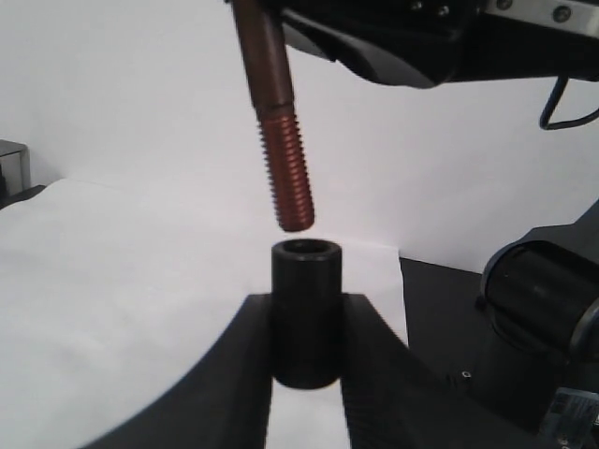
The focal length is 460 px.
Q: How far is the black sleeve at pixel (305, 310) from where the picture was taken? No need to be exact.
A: 11 cm
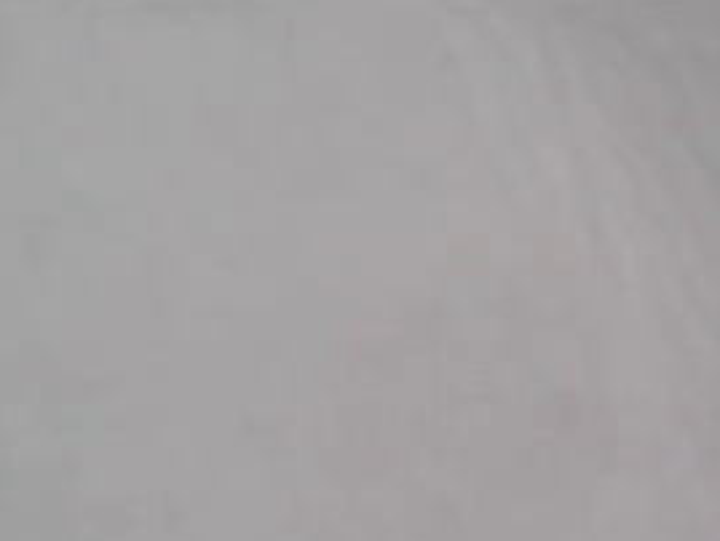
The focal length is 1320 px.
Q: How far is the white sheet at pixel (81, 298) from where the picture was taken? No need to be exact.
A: 24 cm
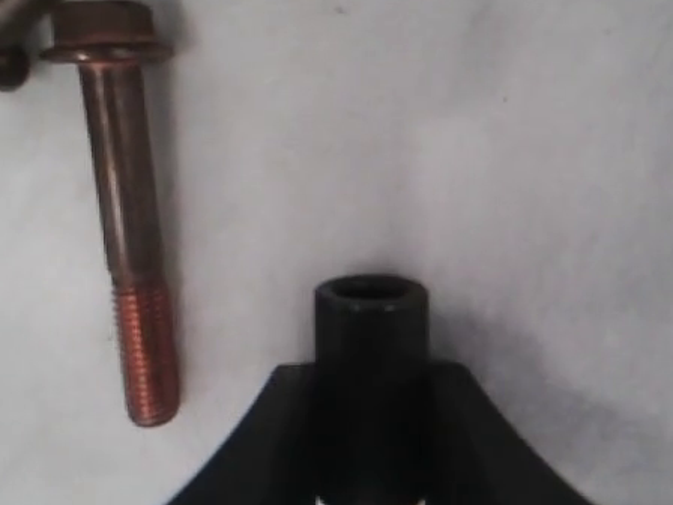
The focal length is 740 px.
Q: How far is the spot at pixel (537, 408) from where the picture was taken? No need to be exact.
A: 12 cm
